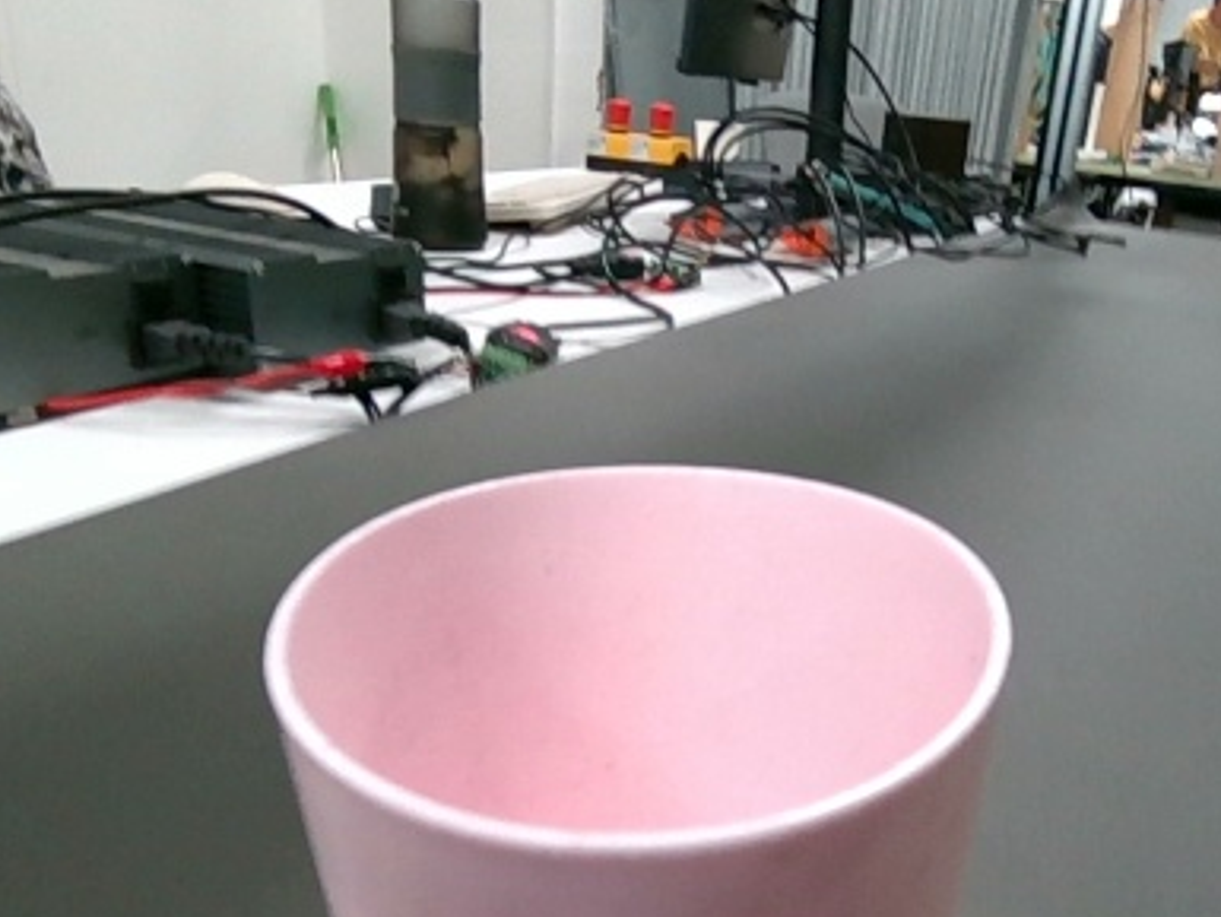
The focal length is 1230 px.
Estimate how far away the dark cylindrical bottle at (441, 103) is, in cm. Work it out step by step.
Real size ≈ 6.7 cm
Opposite edges: (395, 105), (481, 103)
Size in the image = √((481 - 395)² + (105 - 103)²) = 86 px
Depth = focal length × real size / size in the image = 1230 × 6.7 / 86 = 95.8 cm
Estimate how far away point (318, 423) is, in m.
0.540
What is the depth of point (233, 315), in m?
0.560
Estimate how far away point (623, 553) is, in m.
0.149
